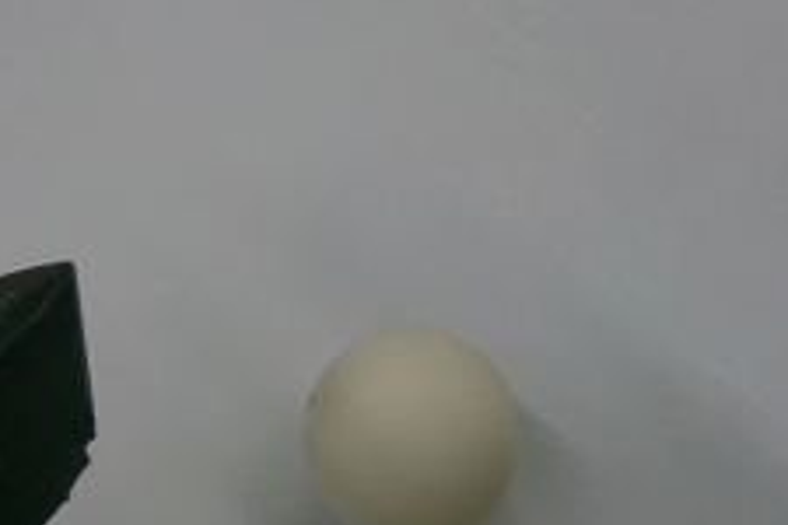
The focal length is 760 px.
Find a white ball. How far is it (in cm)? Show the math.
Location: (415, 414)
Edge pixels: (309, 437), (520, 437)
Span in pixels = 520 - 309 = 211 px
Physical span ≈ 3.7 cm
Depth = focal length × physical span / span in pixels = 760 × 3.7 / 211 = 13.3 cm
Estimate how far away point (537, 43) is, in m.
0.243
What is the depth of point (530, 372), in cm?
17.2
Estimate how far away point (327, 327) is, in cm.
17.8
